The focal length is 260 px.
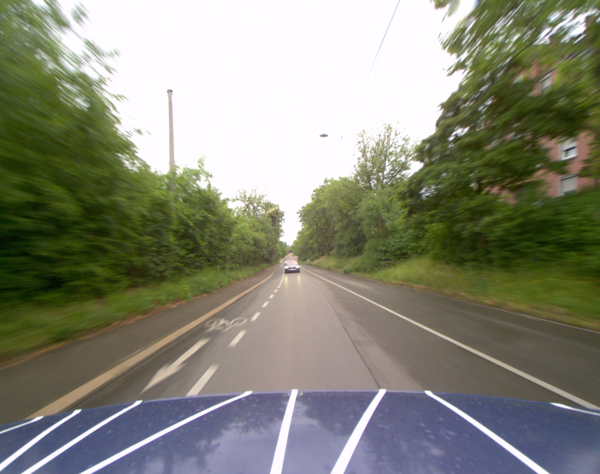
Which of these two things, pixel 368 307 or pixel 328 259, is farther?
pixel 328 259

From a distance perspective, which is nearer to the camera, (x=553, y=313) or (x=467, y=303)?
(x=553, y=313)

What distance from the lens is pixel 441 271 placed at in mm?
13266

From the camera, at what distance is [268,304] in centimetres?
963

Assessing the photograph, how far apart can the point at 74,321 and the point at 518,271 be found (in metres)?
13.4

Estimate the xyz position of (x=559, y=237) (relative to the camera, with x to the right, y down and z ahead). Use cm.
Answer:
(819, 4, 838)

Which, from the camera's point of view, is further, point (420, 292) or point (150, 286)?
point (420, 292)

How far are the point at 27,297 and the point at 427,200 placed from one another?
13.2m

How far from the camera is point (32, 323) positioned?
440cm

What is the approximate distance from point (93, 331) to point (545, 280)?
12.3 metres

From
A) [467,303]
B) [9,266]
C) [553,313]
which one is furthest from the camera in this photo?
[467,303]

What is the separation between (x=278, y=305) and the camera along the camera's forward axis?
9.30 metres

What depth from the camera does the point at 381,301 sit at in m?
10.1

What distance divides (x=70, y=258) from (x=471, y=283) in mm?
12389

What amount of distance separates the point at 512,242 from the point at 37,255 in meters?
13.2

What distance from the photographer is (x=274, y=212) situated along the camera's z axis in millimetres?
52171

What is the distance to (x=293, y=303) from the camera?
9684 millimetres

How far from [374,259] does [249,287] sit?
1045 centimetres

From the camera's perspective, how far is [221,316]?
772 centimetres

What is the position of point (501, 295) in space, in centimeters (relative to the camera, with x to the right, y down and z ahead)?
(647, 191, 834)

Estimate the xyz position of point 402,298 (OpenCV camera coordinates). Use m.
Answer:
(4.33, 2.61, 10.91)

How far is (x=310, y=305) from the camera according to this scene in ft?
30.1

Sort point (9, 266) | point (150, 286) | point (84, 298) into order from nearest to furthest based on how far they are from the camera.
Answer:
1. point (9, 266)
2. point (84, 298)
3. point (150, 286)
